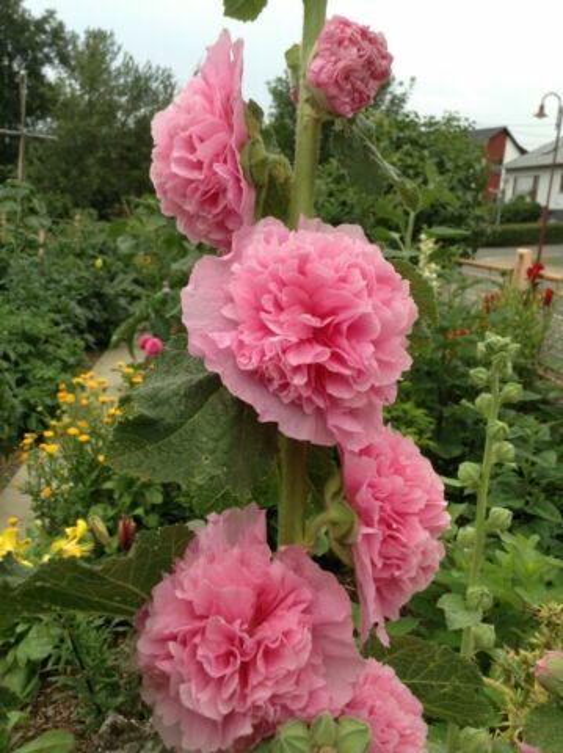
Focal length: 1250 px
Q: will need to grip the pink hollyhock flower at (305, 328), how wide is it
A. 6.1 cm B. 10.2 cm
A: B. 10.2 cm
